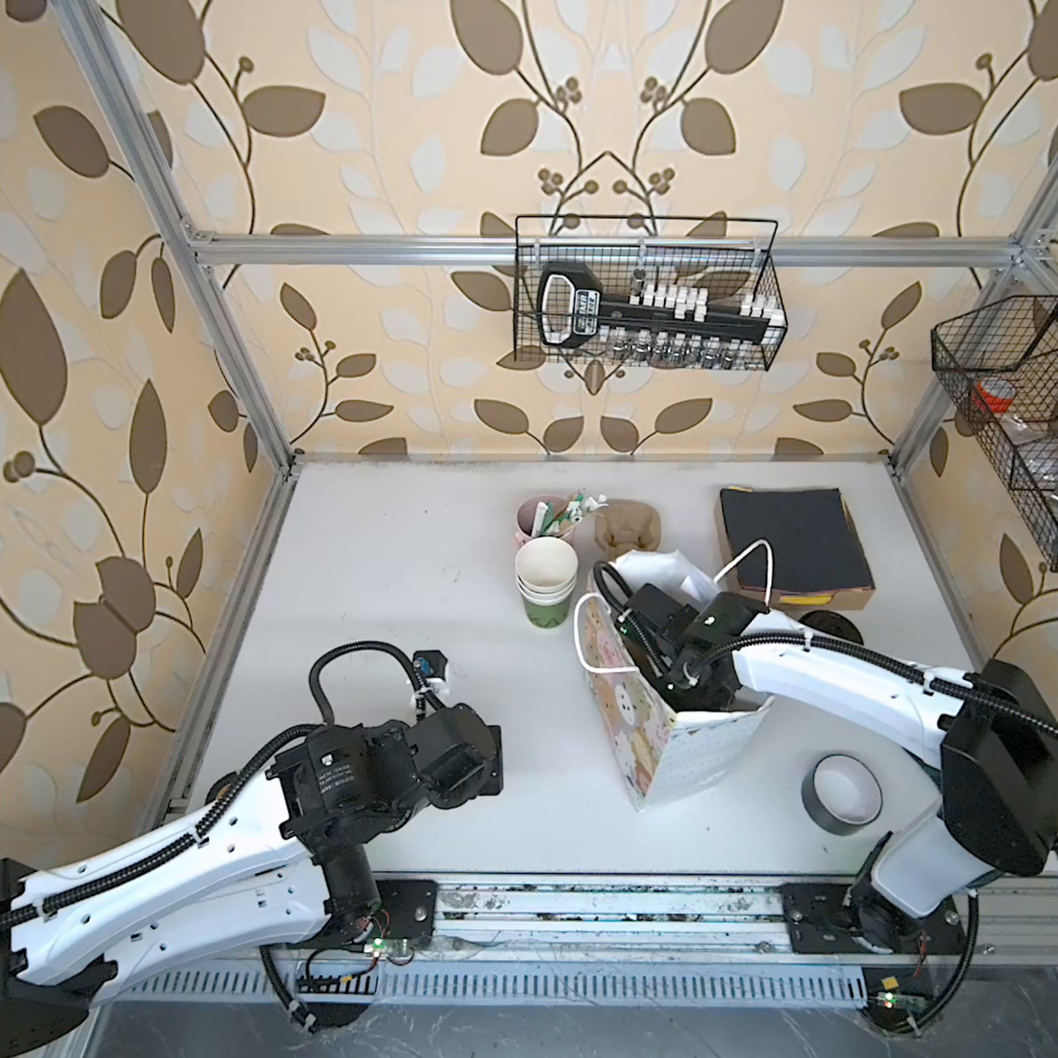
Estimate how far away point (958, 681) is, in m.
0.476
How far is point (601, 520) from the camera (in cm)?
107.6
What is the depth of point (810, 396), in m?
1.139
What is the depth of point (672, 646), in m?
0.655
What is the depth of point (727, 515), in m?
1.070
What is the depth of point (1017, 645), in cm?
97.8
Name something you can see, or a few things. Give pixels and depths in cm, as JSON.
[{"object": "stack of paper cups", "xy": [545, 571], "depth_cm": 96.7}, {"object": "grey tape roll", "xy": [827, 823], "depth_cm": 82.6}, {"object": "plastic bottle red cap", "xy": [1033, 438], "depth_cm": 70.3}, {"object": "pink cup of sachets", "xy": [537, 515], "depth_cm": 90.0}, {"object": "aluminium base rail", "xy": [757, 909], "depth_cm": 76.7}]
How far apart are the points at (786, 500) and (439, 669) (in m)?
0.687
